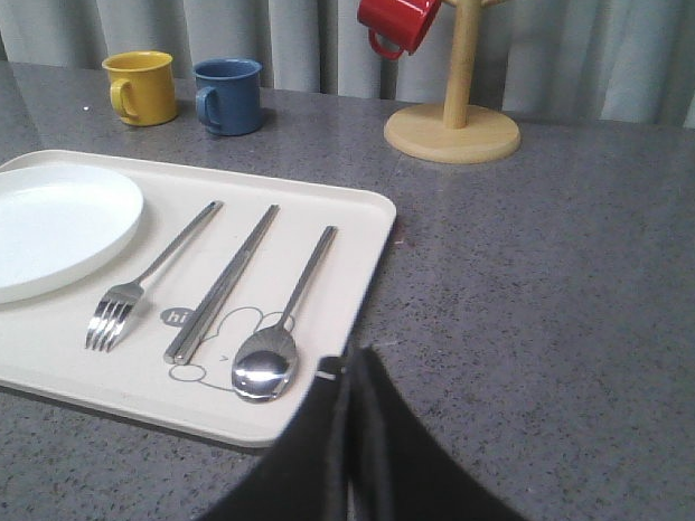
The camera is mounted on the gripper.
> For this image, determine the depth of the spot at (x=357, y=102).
Approximately 69.8 cm.
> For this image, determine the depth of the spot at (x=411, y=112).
Approximately 63.8 cm.
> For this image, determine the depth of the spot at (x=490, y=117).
Approximately 62.6 cm.
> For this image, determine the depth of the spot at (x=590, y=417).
Approximately 30.4 cm.
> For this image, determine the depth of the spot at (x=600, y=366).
Approximately 33.5 cm.
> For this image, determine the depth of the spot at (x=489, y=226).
Approximately 46.0 cm.
